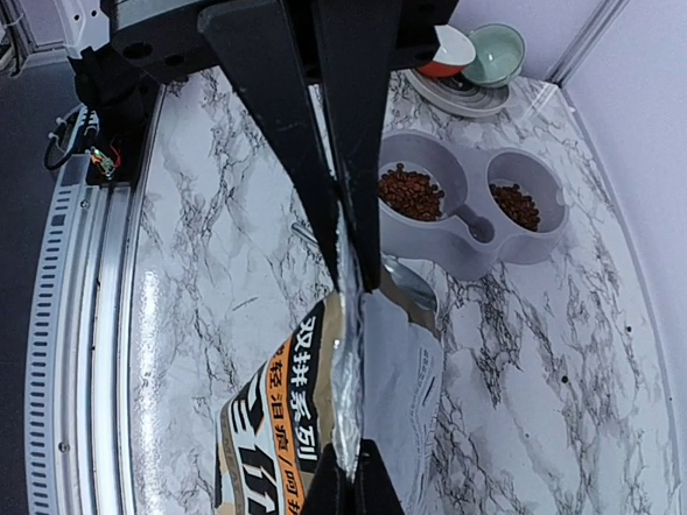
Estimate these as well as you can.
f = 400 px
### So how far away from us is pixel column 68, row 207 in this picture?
Pixel column 68, row 207 sits 15.9 inches from the camera.

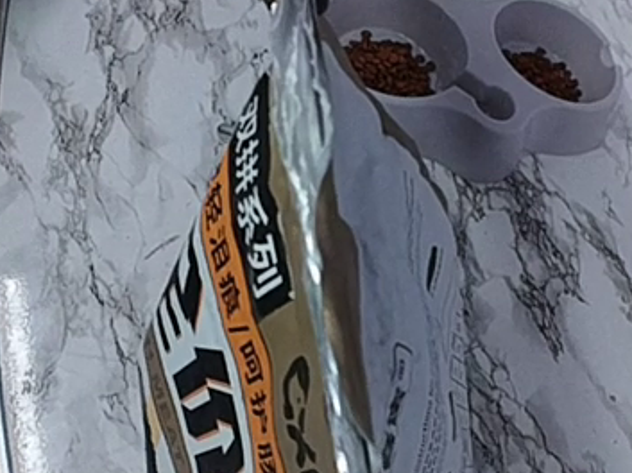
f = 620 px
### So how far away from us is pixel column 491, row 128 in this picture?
Pixel column 491, row 128 sits 17.4 inches from the camera.

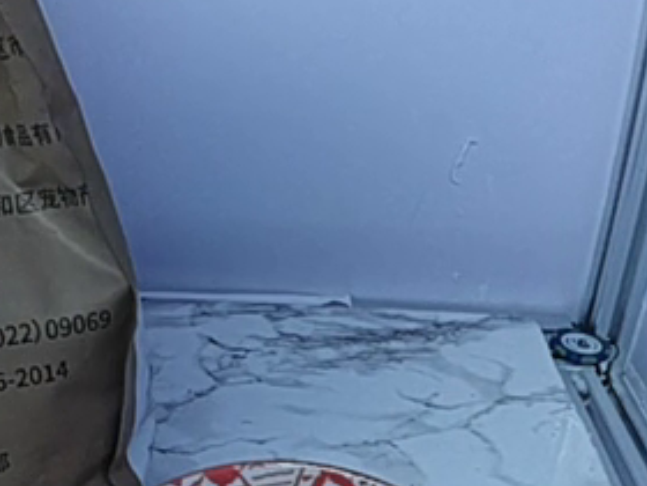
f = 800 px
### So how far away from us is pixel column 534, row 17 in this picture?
Pixel column 534, row 17 sits 17.4 inches from the camera.

